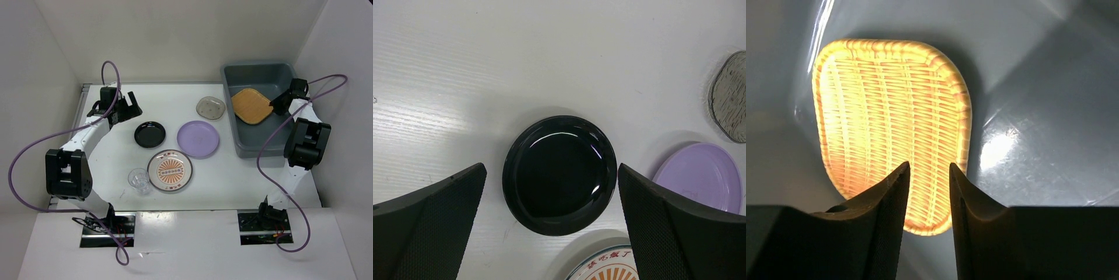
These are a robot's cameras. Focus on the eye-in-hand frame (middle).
[INFO] the smoky dish seen at x=729, y=96 left or right of hand: Right.
[INFO] the lavender plate seen at x=699, y=175 L-R distance from jaws: Right by 0.239 m.
[INFO] the smoky dish seen at x=729, y=96 depth: 0.393 m.
